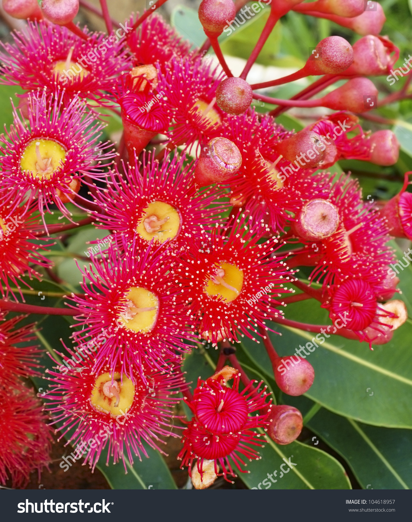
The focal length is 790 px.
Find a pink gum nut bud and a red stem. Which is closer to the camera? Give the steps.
Pink gum nut bud: pixel (362, 21), depth: about 25.7 cm
Red stem: pixel (260, 41), depth: about 23.1 cm
Compare the depths: 23.1 < 25.7
Closer to the camera: red stem
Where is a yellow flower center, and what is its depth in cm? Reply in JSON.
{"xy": [42, 158], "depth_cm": 23.1}
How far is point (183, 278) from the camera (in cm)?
22.6
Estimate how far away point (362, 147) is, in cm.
25.9
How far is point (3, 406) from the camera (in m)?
0.24
